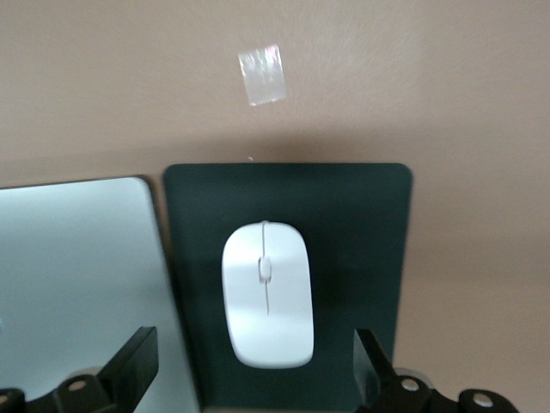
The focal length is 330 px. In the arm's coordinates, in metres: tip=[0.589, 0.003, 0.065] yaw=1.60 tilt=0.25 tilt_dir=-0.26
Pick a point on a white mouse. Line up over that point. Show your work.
White mouse: at (264, 261)
Spot straight below the gripper: (268, 275)
Offset right in the image: about -0.002 m
Offset up in the image: about 0.009 m
Image right, in the arm's axes = (cos(yaw), sin(yaw)) = (cos(1.60), sin(1.60)) = (-0.029, 1.000)
Image up, in the arm's axes = (-sin(yaw), cos(yaw)) = (-1.000, -0.029)
Move = offset right * image right + offset up * image up = -0.002 * (-0.029, 1.000) + 0.009 * (-1.000, -0.029) = (-0.009, -0.002) m
Goal = tip + move = (0.589, 0.003) + (-0.009, -0.002) = (0.580, 0.001) m
Length of the move = sqrt((-0.009)^2 + (-0.002)^2) = 0.009 m
Lined up already (within 0.02 m)? 0.009 < 0.02, so yes
